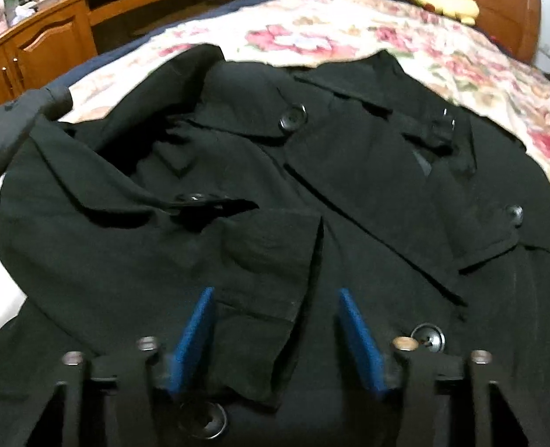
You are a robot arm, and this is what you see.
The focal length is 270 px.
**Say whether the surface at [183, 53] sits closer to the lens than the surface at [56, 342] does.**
Nope

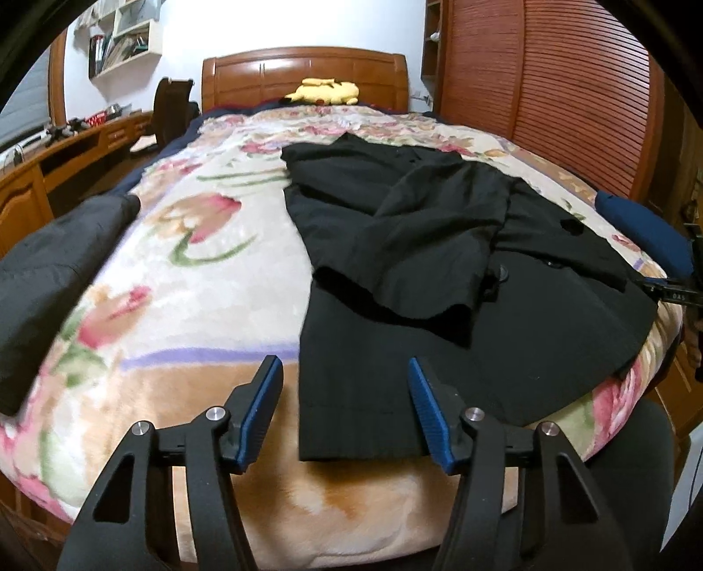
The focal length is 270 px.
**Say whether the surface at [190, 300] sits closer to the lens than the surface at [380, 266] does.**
Nope

